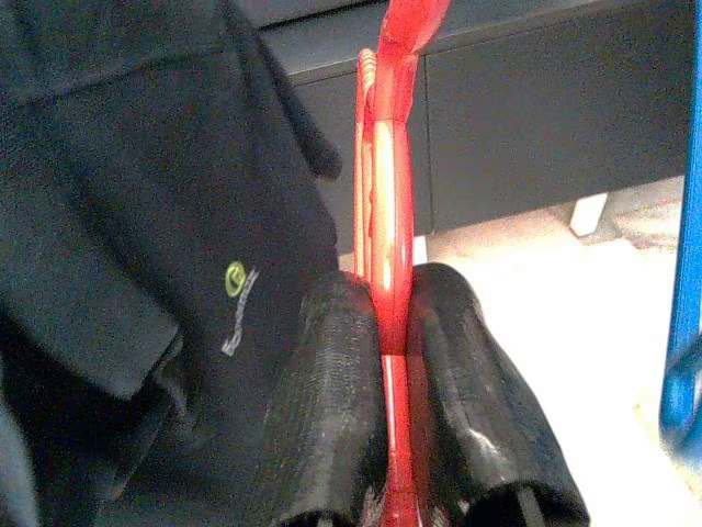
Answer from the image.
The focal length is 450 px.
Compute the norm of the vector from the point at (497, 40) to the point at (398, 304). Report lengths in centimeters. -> 55.2
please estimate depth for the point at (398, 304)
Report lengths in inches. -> 3.3
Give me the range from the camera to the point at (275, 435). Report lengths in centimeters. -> 5.7
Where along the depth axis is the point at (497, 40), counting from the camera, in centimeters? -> 53.2
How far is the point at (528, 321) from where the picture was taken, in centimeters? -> 87.7
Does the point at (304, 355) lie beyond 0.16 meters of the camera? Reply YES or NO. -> NO
